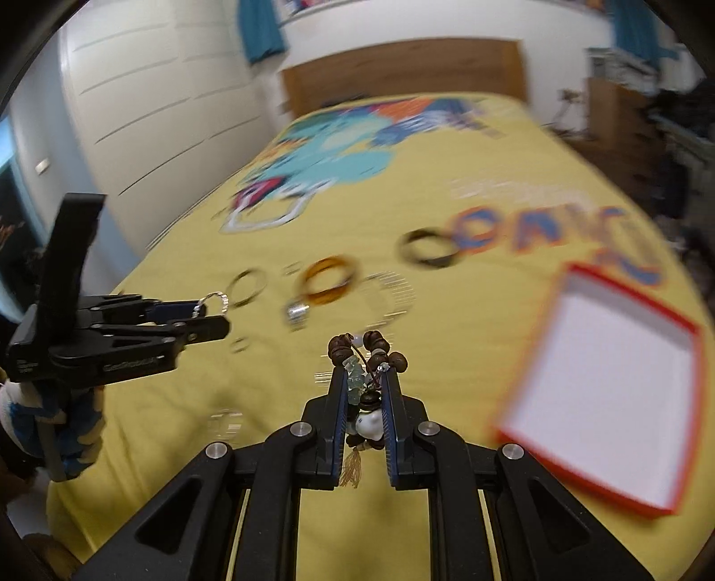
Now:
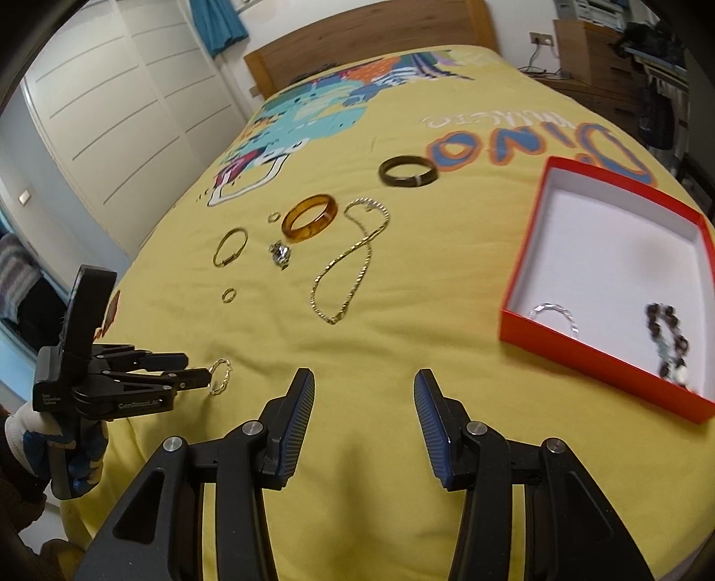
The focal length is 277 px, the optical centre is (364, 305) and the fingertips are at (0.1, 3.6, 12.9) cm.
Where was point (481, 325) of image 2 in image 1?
[478, 427]
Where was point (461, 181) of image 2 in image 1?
[480, 269]
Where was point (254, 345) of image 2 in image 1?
[262, 406]
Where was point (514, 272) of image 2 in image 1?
[517, 380]
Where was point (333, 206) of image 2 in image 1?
[353, 274]
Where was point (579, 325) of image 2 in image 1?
[564, 436]
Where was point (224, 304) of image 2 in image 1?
[234, 352]
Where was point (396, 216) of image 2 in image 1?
[414, 300]
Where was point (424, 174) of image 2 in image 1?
[446, 257]
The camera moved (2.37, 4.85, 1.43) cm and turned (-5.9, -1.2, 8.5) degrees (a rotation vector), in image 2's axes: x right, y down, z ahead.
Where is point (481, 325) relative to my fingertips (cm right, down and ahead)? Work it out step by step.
Match in image 1: (478, 427)
Lens distortion: too large to triangulate
Depth: about 18.3 cm
Right of the camera: about 8.3 cm
Down from the camera: about 1.4 cm
Offset = (right, down, depth) - fingertips = (8.3, 1.4, 18.3) - (0.1, 3.6, 12.9) = (8.2, -2.2, 5.4) cm
Would the fingertips close on that exact spot? no
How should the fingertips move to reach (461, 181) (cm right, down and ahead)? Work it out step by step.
Match in image 1: (480, 269)
Lens distortion: too large to triangulate
Depth: about 28.1 cm
Right of the camera: about 11.2 cm
Down from the camera: about -14.3 cm
Offset = (right, down, depth) - fingertips = (11.2, -14.3, 28.1) - (0.1, 3.6, 12.9) = (11.1, -17.9, 15.2) cm
Would the fingertips close on that exact spot? no
